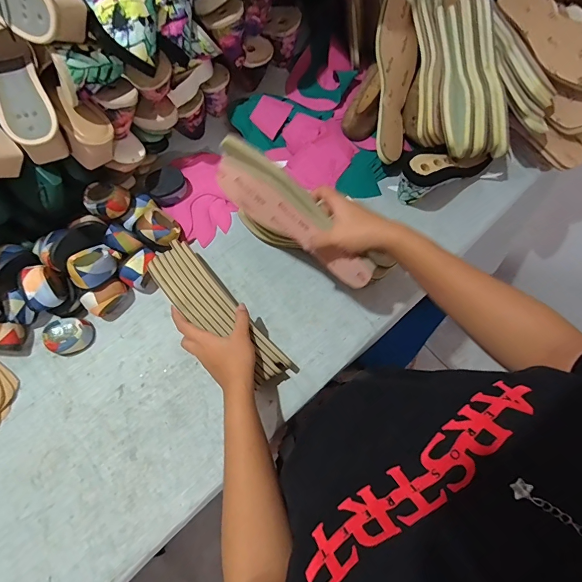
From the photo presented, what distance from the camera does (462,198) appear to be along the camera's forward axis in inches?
25.47

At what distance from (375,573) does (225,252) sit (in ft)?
1.647

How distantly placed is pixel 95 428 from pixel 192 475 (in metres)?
0.157

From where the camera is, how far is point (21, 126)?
42.2 cm

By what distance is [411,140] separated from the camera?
24.47 inches

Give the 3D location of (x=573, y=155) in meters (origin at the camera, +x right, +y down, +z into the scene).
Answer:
(0.452, -0.217, 0.596)

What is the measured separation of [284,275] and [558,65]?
1.638 feet

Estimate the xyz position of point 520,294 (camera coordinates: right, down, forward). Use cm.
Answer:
(22.7, 0.4, 37.0)

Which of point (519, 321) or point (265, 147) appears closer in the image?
point (519, 321)

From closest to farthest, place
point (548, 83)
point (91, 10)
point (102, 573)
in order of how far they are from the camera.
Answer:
point (91, 10) → point (102, 573) → point (548, 83)

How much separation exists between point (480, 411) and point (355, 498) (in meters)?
0.087

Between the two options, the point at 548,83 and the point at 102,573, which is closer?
the point at 102,573

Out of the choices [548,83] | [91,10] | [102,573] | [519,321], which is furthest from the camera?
[548,83]

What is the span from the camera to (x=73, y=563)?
0.485m

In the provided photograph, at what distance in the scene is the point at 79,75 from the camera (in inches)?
16.81

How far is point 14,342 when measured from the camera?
0.537 m

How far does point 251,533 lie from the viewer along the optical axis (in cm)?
34.0

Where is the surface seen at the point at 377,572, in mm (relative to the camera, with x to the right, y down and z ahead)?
(40, 131, 174)

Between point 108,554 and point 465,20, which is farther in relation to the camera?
point 465,20

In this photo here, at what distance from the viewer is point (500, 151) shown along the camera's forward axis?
0.565m

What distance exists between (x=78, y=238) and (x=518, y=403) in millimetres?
559

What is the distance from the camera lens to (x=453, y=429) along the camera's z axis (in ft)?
0.718

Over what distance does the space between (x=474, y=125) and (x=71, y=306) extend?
25.91 inches
